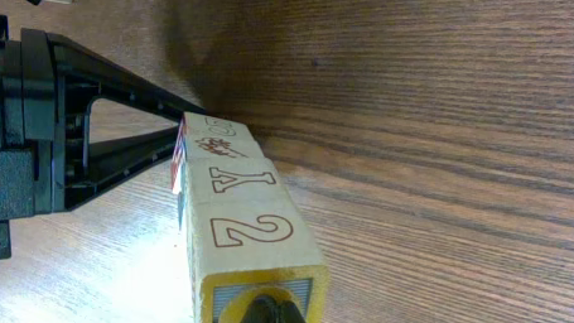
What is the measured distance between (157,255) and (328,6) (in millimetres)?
178

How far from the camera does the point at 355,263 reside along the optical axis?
0.596 feet

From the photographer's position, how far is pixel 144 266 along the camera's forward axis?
0.262 metres

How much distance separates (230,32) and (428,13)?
0.302 ft

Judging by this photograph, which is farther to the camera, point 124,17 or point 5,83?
point 124,17

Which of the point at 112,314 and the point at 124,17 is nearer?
the point at 124,17

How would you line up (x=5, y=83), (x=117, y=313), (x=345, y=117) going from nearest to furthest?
(x=5, y=83), (x=345, y=117), (x=117, y=313)

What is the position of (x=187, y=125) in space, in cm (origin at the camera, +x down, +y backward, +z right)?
(-1.5, -16.9, -4.2)

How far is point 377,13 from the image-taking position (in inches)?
6.33

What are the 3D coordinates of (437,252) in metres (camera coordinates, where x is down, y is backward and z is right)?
(0.036, -0.162, 0.059)

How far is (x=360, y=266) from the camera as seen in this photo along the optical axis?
0.181 m

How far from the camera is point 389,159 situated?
0.547ft

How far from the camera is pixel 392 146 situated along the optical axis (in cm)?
16.6

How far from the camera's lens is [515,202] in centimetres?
14.6

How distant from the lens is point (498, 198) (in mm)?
148

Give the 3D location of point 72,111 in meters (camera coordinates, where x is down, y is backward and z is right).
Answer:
(-0.019, -0.153, -0.082)

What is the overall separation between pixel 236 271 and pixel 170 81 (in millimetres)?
163

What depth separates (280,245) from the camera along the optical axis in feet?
0.316

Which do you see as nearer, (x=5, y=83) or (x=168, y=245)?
(x=5, y=83)

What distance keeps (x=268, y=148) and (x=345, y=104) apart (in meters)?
0.045

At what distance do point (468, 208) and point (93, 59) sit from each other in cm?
15.9

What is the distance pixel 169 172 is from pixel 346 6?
0.134 metres

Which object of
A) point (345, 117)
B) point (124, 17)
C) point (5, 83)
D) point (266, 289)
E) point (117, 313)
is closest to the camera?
point (266, 289)
